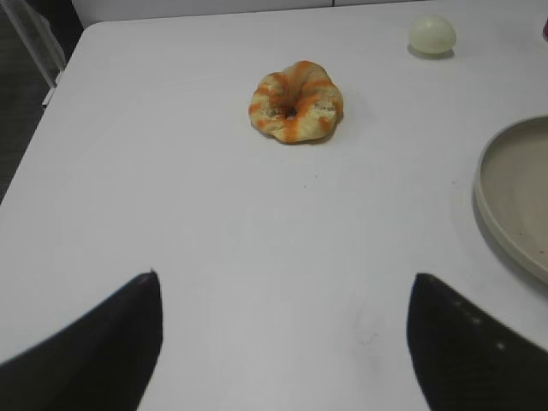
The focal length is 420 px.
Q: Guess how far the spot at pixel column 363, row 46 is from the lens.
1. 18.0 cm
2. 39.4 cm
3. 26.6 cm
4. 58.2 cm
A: 4
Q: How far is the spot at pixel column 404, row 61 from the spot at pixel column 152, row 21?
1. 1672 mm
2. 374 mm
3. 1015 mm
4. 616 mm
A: 2
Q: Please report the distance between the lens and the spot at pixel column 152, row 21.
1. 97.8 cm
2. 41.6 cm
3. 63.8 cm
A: 3
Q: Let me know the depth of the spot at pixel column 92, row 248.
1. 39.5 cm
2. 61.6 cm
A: 1
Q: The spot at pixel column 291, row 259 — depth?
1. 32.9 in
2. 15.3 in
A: 2
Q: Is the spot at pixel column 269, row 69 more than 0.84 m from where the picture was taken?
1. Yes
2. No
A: 2
